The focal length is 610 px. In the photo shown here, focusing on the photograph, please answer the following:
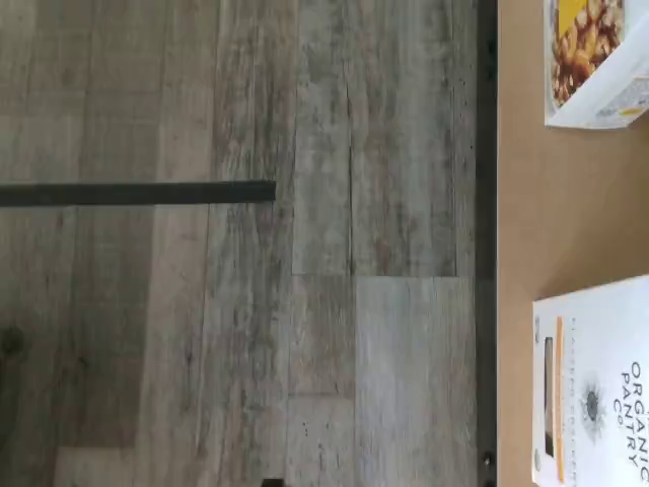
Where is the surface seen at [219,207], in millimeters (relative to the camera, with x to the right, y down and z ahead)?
(-96, -40, 513)

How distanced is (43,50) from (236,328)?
0.301 meters

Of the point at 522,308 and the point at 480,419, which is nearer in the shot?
the point at 522,308

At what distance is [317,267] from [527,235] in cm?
16.8

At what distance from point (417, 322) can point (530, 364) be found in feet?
0.343

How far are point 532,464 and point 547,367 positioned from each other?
0.237 ft

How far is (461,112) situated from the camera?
518 mm

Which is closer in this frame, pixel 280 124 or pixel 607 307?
pixel 607 307

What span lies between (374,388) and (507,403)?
0.112m

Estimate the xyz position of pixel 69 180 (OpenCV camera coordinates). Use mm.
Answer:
(-224, -63, 522)

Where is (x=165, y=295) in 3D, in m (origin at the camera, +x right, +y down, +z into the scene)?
(-0.138, 0.034, 0.504)

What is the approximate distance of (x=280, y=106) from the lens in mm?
524

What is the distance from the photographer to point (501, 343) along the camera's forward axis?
0.421 metres

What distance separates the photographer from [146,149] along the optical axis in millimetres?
523

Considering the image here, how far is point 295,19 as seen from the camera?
536mm

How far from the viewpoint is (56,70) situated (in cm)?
53.8

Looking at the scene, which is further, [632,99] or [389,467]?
[389,467]

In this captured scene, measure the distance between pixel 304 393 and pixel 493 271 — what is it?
0.575 feet

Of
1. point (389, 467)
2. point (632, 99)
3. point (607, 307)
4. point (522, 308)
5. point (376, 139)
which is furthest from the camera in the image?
point (376, 139)

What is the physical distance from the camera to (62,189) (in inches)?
20.51

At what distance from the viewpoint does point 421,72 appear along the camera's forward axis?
0.524 m

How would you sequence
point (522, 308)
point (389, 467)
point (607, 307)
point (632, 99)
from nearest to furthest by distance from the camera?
1. point (607, 307)
2. point (632, 99)
3. point (522, 308)
4. point (389, 467)

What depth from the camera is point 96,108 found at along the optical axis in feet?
1.742
